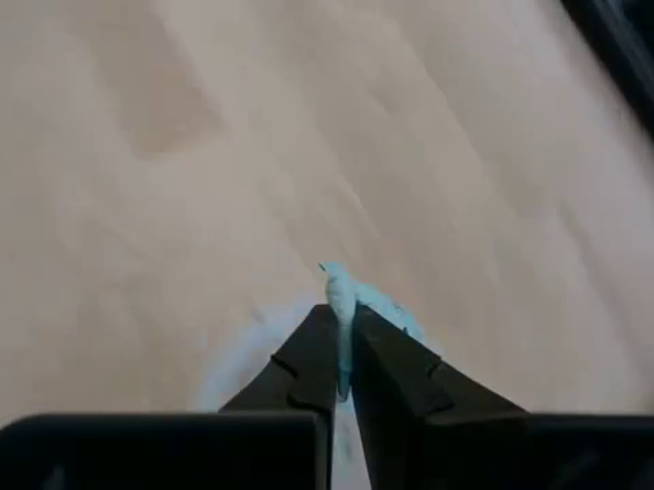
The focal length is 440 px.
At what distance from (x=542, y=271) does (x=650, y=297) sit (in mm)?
93

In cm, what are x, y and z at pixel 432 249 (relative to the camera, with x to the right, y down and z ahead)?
(5.8, 0.3, 25.1)

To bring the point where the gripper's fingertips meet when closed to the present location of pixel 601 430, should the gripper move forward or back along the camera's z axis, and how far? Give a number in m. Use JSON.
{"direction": "back", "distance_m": 0.074}

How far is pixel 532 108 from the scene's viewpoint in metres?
0.309

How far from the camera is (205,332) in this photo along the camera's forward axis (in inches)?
7.63

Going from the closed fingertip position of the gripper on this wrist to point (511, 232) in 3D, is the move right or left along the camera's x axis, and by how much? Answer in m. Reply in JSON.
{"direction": "right", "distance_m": 0.109}

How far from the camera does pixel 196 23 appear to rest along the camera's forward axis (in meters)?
0.227

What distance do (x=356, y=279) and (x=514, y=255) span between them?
108 millimetres

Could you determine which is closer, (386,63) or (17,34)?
(17,34)

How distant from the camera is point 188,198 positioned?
0.672ft

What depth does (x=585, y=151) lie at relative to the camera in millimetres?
319

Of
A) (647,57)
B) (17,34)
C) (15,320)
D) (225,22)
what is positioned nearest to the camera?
(15,320)

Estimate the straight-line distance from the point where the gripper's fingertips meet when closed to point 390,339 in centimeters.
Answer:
2.7

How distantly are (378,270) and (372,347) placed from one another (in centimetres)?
15.5

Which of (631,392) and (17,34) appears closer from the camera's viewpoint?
(17,34)

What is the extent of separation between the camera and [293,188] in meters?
0.227

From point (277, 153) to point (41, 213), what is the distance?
113mm

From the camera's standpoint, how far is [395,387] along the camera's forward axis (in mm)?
68

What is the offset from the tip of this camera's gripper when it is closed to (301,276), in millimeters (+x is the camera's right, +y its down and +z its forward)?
(-16, -3, 108)

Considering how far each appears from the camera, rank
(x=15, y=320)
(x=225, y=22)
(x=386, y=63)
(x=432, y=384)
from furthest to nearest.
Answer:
(x=386, y=63)
(x=225, y=22)
(x=15, y=320)
(x=432, y=384)

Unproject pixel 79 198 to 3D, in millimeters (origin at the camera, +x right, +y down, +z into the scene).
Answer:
(-109, -21, 186)

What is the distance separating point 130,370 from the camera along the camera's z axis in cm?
17.9

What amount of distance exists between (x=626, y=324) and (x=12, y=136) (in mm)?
362

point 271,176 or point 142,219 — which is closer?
point 142,219

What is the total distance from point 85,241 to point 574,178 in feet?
0.991

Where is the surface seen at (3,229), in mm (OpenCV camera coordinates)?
(-134, -7, 172)

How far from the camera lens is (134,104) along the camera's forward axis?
0.672ft
